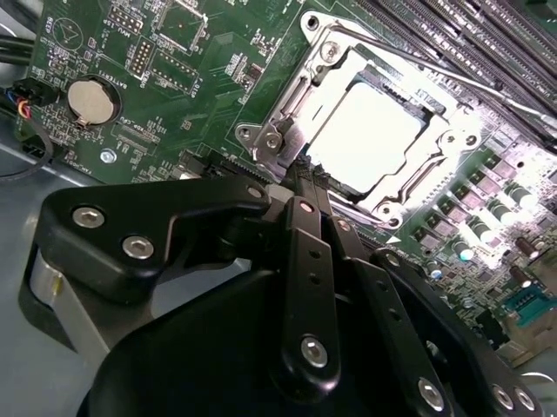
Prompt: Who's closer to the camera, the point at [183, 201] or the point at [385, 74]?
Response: point at [183, 201]

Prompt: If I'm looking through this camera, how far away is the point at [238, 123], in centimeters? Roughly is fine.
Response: 16

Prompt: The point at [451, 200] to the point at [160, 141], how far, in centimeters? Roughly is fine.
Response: 15

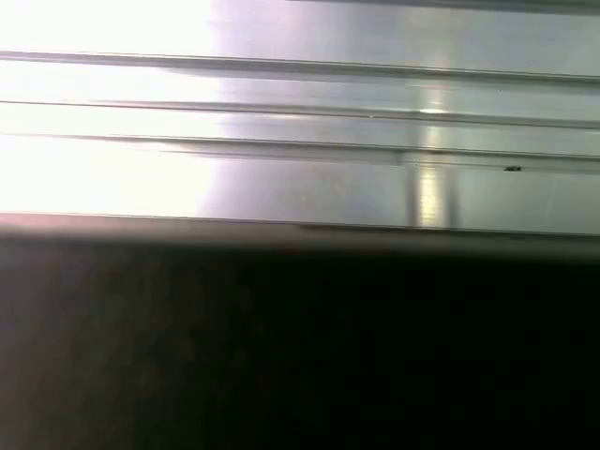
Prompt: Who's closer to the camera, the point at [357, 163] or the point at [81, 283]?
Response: point at [81, 283]

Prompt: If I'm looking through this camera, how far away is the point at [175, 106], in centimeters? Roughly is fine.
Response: 19

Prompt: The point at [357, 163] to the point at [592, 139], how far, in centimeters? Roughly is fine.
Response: 12

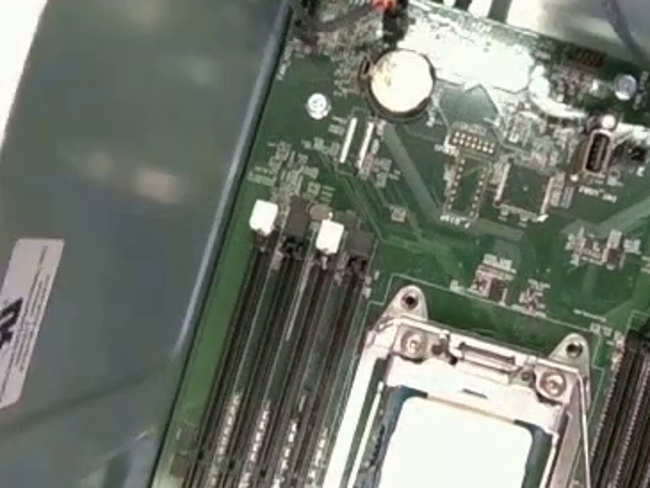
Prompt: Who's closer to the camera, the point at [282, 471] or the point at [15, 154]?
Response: point at [15, 154]

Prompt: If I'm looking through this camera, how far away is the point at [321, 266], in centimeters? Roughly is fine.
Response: 22

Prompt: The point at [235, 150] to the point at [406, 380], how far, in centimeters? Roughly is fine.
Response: 9

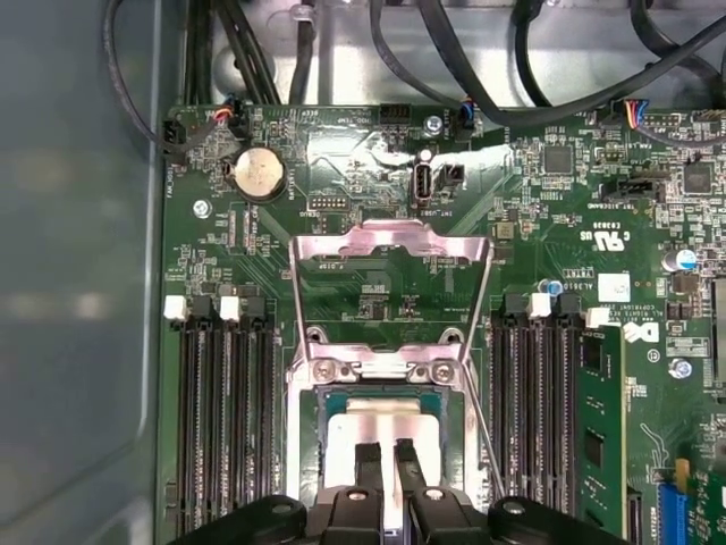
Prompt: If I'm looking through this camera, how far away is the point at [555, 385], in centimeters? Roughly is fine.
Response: 18

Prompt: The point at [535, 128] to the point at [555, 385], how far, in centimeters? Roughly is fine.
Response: 10

